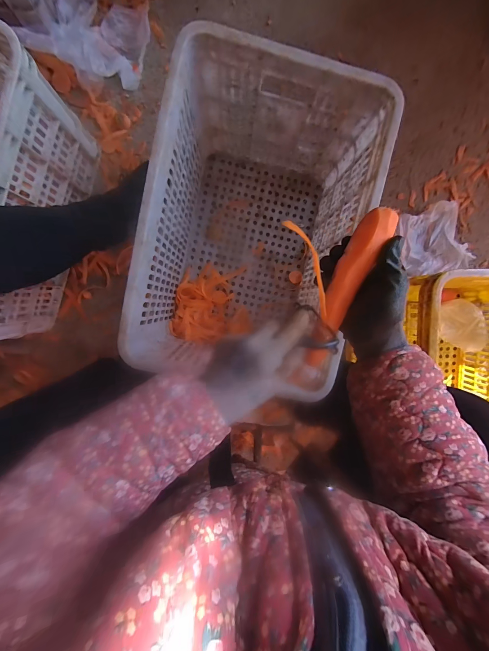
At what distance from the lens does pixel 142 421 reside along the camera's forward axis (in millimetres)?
222

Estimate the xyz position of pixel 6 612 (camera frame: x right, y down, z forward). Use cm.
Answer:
(-13.8, 16.6, 14.6)

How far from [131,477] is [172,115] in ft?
1.54

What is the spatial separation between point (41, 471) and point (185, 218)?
519 millimetres

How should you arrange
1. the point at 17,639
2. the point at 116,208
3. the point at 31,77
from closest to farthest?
1. the point at 17,639
2. the point at 31,77
3. the point at 116,208

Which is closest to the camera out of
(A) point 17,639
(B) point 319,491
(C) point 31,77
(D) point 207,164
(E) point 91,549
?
(A) point 17,639

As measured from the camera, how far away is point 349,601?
139mm

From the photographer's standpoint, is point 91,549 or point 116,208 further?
point 116,208

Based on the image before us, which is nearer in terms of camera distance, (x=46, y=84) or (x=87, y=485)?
(x=87, y=485)

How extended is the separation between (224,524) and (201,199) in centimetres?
65.6

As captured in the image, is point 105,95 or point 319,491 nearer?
point 319,491

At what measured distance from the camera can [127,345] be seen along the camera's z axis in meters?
0.39

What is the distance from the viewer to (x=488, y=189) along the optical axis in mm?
688

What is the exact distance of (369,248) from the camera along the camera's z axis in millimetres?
271

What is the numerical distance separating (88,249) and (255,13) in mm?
685

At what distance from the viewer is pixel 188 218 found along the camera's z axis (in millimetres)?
598

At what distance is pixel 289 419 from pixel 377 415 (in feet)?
1.60

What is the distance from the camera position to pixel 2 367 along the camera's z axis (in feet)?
2.05

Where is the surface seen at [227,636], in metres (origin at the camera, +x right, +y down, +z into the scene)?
(-0.009, 0.164, 0.133)

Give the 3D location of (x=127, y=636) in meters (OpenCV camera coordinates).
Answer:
(-0.053, 0.142, 0.115)

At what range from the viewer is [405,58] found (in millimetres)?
648

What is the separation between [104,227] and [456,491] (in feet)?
2.21

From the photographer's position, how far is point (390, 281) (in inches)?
10.20
